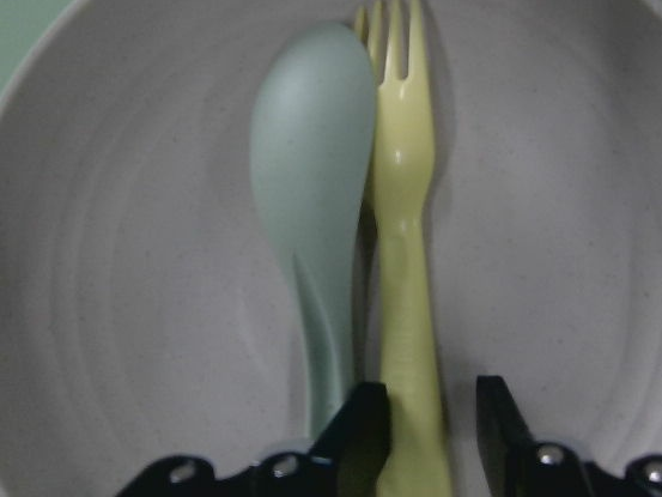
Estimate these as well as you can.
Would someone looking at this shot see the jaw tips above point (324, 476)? Yes.
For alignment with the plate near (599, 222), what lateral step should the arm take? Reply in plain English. To be in line with the plate near (599, 222), the fingertips should slide 49 millimeters to the right.
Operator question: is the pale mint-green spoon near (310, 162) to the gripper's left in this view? yes
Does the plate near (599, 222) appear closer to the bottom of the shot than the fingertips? No.
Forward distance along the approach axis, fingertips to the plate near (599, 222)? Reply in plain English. The forward offset of the plate near (599, 222) from the gripper's fingertips along the gripper's axis is 6 millimeters.
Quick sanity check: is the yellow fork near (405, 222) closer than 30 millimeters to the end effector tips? no
